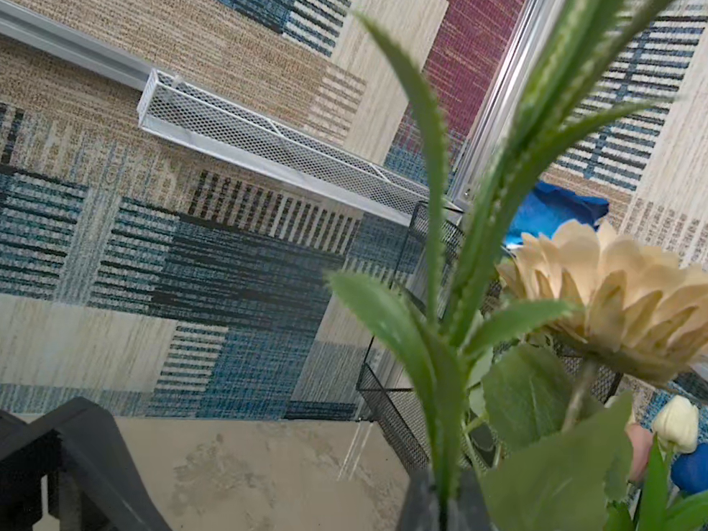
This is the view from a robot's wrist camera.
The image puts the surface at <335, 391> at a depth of 91.3 centimetres.
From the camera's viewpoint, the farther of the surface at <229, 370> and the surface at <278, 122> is the surface at <229, 370>.
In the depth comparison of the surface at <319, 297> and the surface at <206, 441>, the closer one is the surface at <206, 441>.
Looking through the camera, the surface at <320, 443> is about 77.6 centimetres away.
